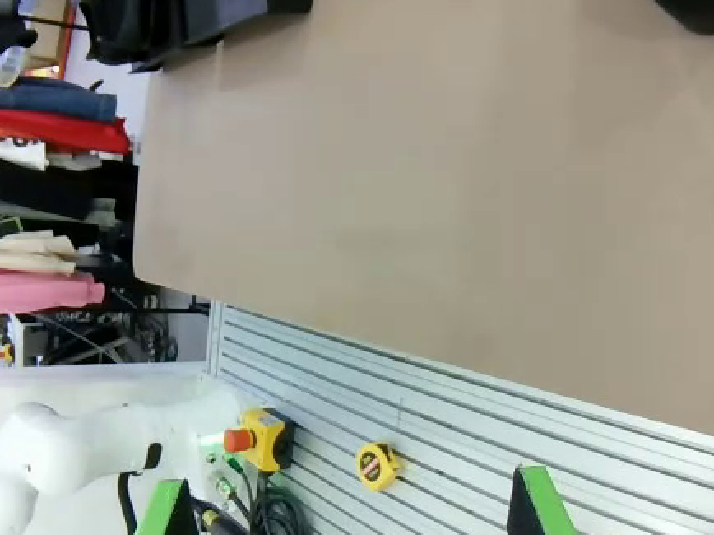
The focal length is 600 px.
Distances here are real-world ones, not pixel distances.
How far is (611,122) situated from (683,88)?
62mm

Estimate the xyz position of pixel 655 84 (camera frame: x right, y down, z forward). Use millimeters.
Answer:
(211, -133, 377)

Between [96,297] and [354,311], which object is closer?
[354,311]

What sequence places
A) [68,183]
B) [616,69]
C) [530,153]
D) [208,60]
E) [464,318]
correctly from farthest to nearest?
[68,183] → [208,60] → [464,318] → [530,153] → [616,69]

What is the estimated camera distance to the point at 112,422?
870 millimetres

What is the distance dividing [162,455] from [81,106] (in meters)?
1.307

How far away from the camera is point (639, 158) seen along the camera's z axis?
388mm

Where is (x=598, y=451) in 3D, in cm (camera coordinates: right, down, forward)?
(23.6, 17.5, 53.1)

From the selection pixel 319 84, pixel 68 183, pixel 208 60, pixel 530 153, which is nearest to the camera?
pixel 530 153

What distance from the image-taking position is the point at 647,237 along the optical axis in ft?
1.254

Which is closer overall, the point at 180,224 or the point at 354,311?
the point at 354,311

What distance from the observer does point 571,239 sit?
429mm

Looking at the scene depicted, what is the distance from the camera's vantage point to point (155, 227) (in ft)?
3.283

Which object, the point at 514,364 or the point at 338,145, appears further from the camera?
the point at 338,145

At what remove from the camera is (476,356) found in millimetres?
491

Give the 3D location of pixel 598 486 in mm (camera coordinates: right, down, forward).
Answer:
(238, 210, 527)

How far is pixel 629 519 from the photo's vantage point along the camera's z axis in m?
0.496

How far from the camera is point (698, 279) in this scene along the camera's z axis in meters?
0.352

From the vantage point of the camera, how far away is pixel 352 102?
0.624 metres

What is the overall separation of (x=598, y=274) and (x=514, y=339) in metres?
0.090

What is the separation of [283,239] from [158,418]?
1.395 ft

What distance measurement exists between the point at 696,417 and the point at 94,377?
2.020 m

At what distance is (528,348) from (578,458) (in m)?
0.179
